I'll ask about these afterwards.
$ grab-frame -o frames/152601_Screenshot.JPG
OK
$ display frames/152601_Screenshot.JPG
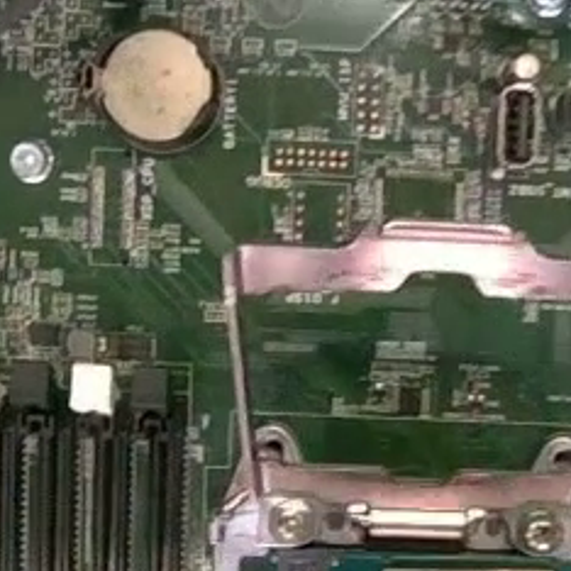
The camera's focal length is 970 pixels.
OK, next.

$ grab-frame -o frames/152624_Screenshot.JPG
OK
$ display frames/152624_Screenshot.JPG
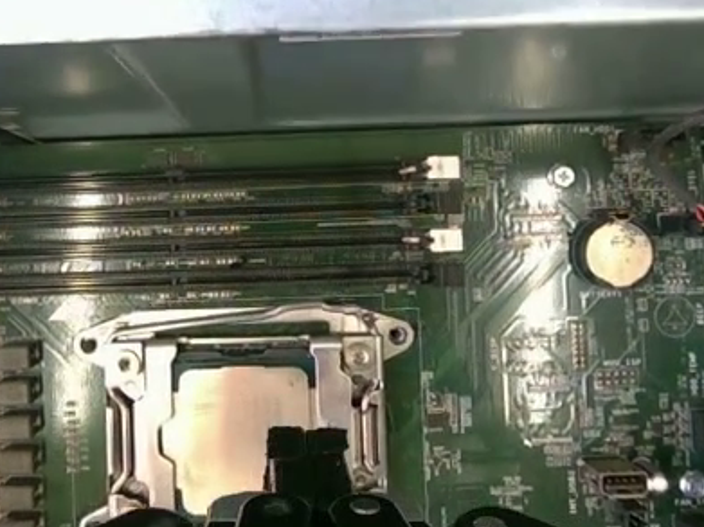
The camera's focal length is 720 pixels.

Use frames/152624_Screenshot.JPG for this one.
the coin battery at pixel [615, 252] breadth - 0.024 m.
